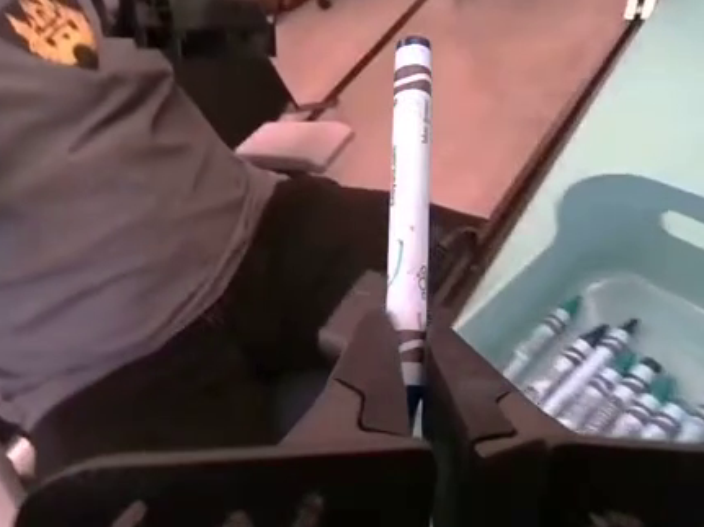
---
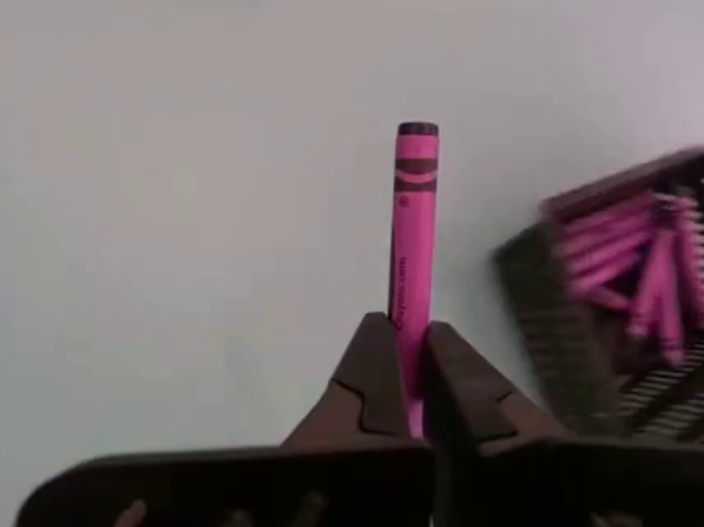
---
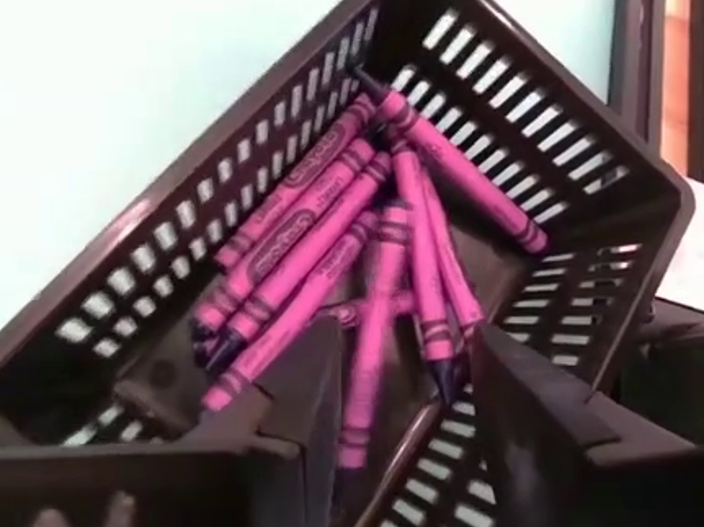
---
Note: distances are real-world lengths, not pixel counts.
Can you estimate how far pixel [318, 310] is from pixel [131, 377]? My estimate is 2.2 inches.
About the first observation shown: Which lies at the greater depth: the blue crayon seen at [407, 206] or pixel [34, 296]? Pixel [34, 296], I'd say.
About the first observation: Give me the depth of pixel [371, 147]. It's roughly 63.4 inches from the lens.
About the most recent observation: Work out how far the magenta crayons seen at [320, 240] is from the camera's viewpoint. It's 6.2 inches away.
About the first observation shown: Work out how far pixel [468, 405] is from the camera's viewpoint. The camera is 2.7 inches from pixel [468, 405].
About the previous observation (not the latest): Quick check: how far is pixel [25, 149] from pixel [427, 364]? Roughly 5.9 inches.
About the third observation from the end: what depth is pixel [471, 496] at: Estimated at 2.6 inches.
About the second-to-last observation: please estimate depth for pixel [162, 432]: 6.7 inches, roughly.
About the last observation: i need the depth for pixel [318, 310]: Looks like 6.4 inches.
